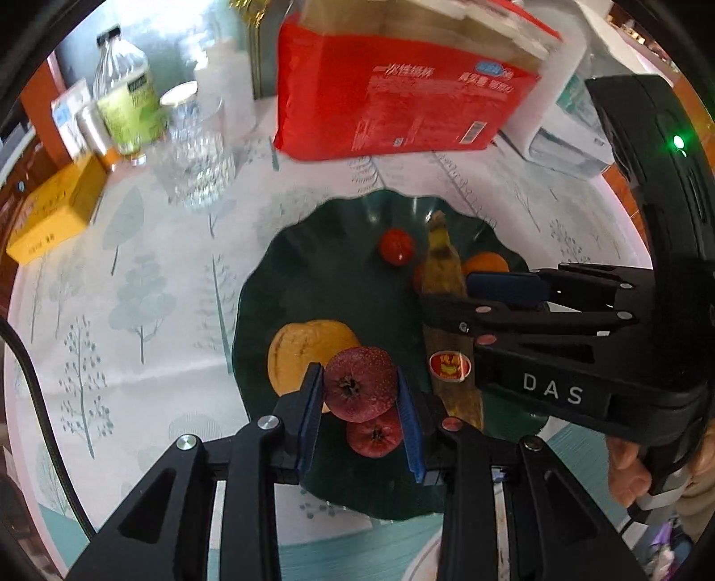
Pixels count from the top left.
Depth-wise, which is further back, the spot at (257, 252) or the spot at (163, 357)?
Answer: the spot at (257, 252)
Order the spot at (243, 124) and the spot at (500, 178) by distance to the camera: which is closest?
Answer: the spot at (243, 124)
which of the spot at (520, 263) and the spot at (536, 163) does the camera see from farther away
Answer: the spot at (536, 163)
